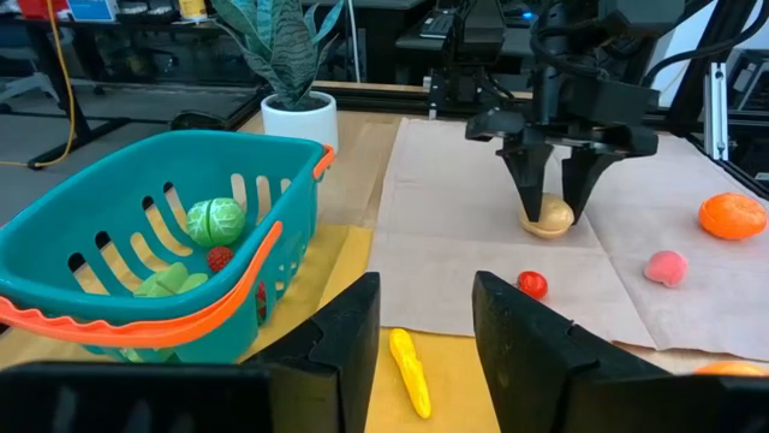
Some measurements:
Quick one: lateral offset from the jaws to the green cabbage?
0.165m to the left
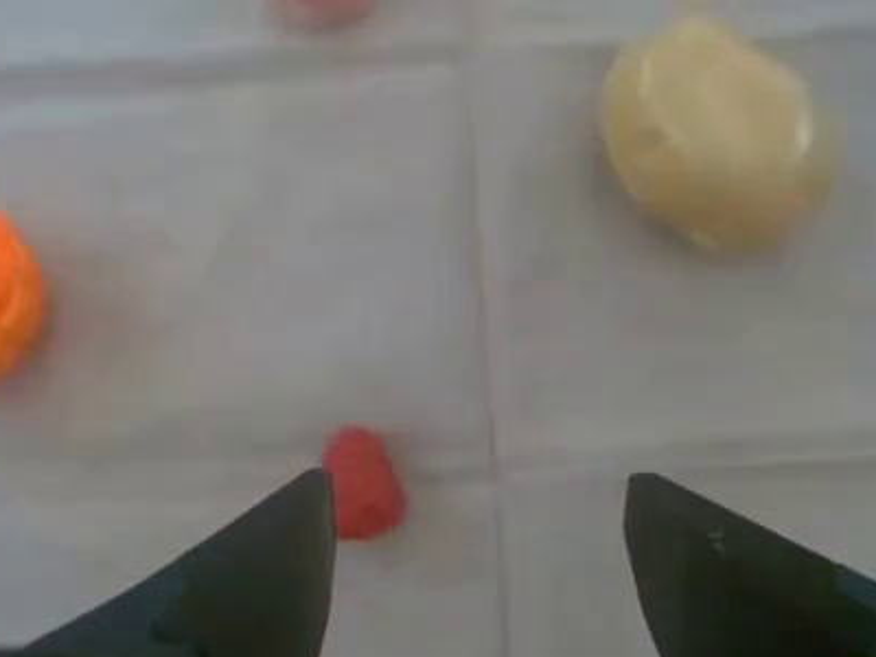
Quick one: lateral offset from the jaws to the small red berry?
0.025m to the left
